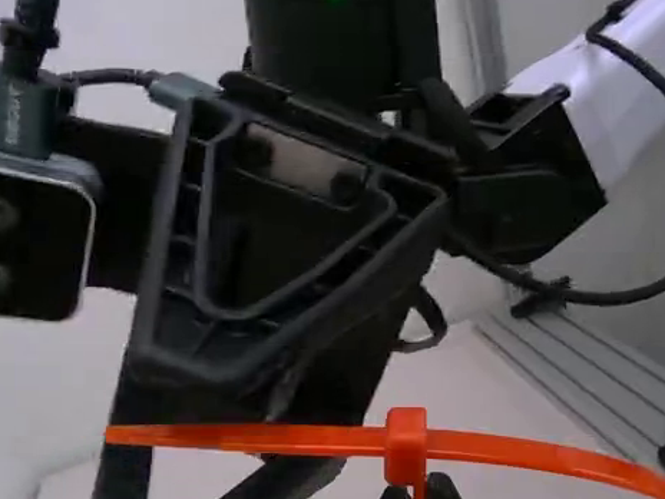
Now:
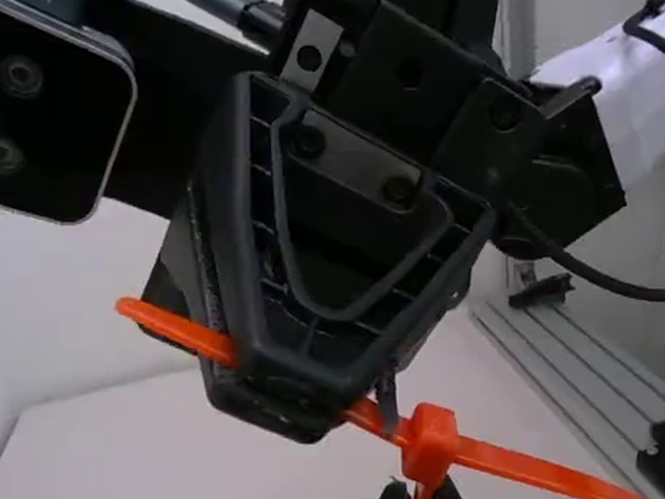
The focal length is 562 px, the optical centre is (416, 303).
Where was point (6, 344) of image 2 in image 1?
[21, 414]
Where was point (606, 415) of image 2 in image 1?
[621, 414]
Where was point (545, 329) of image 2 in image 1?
[550, 335]
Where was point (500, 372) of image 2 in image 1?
[511, 383]
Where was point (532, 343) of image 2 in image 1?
[539, 351]
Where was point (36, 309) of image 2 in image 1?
[47, 375]
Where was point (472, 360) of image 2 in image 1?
[481, 375]
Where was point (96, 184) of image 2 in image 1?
moved
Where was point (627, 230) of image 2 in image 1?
[618, 227]
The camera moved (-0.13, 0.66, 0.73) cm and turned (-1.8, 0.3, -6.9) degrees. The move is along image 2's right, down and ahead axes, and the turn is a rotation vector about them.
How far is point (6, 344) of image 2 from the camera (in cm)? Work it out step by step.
Same point in image 1: (21, 414)
Lens distortion: small
With the camera's turn undone = (21, 414) rotated by (1.8, -0.3, 6.9) degrees = (9, 348)
Parallax in y = 348 - 344 = 4 px, too small to triangulate
Estimated depth ~ 76.2 cm
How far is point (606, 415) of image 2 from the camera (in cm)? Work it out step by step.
Same point in image 1: (621, 414)
Lens distortion: small
With the camera's turn undone = (621, 414) rotated by (1.8, -0.3, 6.9) degrees = (603, 419)
Parallax in y = 419 - 415 = 4 px, too small to triangulate
Estimated depth ~ 62.6 cm
